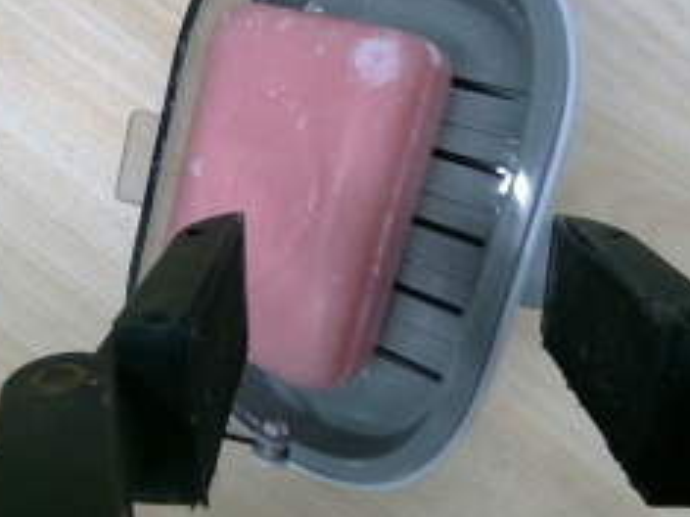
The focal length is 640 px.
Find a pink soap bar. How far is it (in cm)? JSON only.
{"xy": [324, 86], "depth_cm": 13.7}
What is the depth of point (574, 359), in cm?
9.2
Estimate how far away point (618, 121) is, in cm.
18.5
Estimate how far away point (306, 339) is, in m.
0.131
